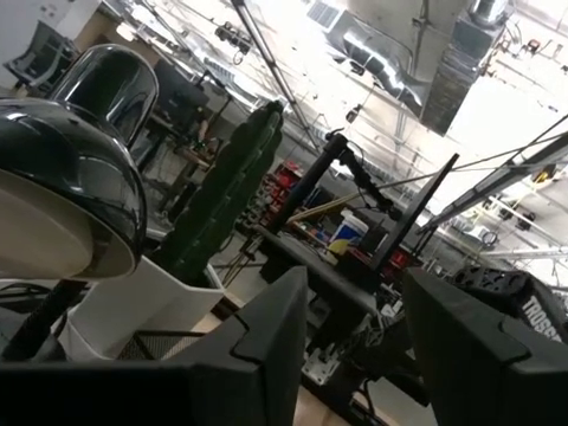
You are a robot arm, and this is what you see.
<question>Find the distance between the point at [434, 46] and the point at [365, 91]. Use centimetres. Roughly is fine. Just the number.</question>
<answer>152</answer>
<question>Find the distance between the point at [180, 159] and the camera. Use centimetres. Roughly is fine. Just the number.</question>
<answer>417</answer>
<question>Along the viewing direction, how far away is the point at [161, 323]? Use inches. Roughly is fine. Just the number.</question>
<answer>17</answer>
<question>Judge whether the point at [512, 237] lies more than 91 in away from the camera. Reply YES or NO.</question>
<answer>YES</answer>
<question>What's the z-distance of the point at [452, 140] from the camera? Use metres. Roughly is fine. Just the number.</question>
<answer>4.29</answer>
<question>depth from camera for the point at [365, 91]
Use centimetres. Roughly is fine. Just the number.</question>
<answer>483</answer>
